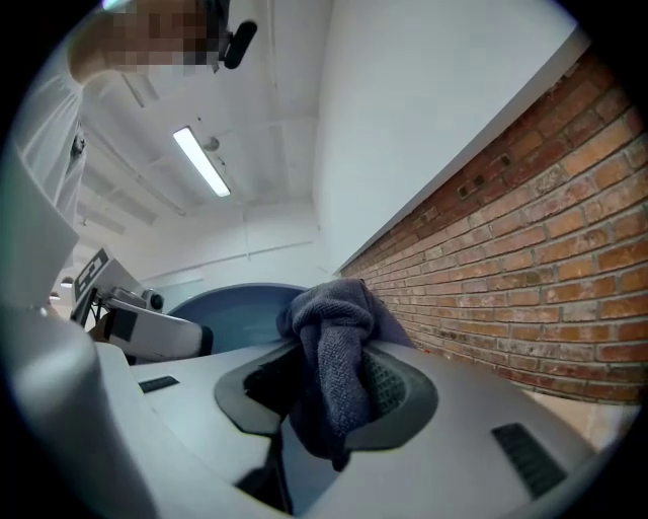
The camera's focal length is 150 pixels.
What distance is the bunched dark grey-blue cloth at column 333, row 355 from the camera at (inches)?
About 3.1 in
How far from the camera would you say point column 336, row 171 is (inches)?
About 57.3 in
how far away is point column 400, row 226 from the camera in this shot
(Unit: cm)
About 90.0 cm
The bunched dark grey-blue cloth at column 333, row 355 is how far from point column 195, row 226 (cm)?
About 440.8 cm
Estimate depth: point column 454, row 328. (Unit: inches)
About 22.6 in
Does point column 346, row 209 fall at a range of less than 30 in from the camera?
No
